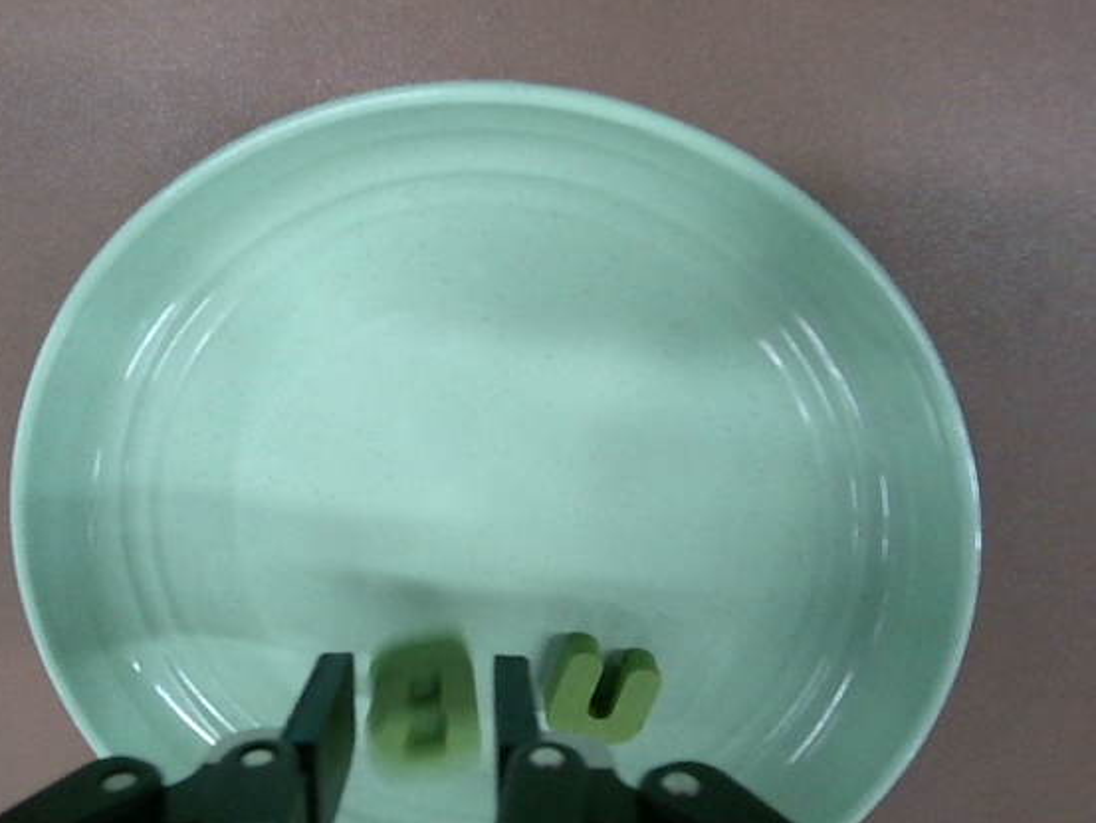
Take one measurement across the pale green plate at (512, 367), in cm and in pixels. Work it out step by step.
Real span ≈ 18.4 cm
Edges: (27, 396), (975, 494)
Span in pixels = √((975 - 27)² + (494 - 396)²) = 953 px
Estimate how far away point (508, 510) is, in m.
0.18
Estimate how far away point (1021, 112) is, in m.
0.15
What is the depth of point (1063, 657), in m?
0.18
